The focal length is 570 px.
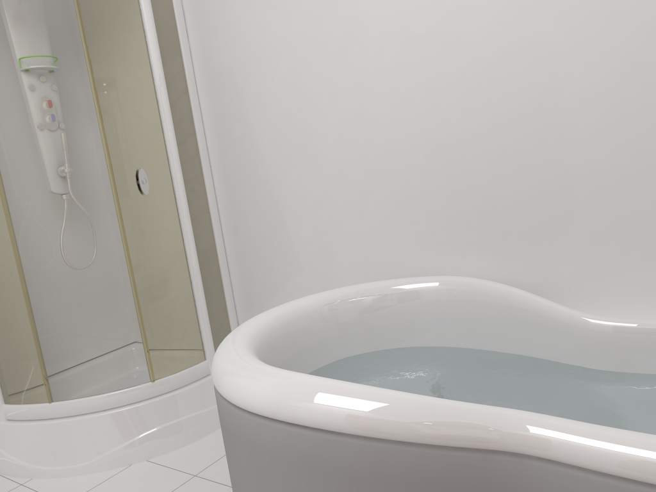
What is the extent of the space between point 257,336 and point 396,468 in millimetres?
647

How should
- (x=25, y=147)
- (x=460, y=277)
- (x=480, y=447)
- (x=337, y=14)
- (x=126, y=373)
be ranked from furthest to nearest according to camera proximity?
(x=126, y=373)
(x=25, y=147)
(x=337, y=14)
(x=460, y=277)
(x=480, y=447)

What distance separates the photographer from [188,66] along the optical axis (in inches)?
99.3

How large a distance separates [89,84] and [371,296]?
2.04m

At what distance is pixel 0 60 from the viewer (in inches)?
106

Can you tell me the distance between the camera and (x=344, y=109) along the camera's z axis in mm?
2149

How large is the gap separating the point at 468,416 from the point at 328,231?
4.32 ft

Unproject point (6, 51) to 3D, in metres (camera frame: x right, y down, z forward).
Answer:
(-1.54, -0.93, 2.73)

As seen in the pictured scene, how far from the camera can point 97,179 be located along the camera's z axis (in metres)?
3.09

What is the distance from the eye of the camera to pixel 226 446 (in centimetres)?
142

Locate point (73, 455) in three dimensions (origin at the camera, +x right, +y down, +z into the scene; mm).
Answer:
(-1022, 839, 2279)

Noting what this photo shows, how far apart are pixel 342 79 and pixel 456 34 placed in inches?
18.2

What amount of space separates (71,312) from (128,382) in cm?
47

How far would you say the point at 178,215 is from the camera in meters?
2.43

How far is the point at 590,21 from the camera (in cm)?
162

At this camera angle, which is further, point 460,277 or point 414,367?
point 460,277

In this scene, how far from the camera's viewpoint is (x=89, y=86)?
3.01 m

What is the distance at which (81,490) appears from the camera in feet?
7.12

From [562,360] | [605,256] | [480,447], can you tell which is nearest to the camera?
[480,447]

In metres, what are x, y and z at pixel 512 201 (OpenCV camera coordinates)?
(0.60, -0.15, 1.85)

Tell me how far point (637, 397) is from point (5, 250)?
2.18 m

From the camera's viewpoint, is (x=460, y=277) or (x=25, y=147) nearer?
(x=460, y=277)
